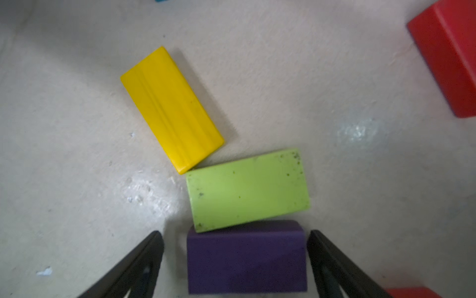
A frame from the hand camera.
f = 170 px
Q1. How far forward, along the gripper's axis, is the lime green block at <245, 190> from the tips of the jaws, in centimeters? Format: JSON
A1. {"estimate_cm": 0.7}

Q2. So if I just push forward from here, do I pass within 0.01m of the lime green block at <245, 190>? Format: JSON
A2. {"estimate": false}

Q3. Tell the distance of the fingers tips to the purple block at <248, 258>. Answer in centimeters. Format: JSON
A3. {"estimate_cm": 1.0}

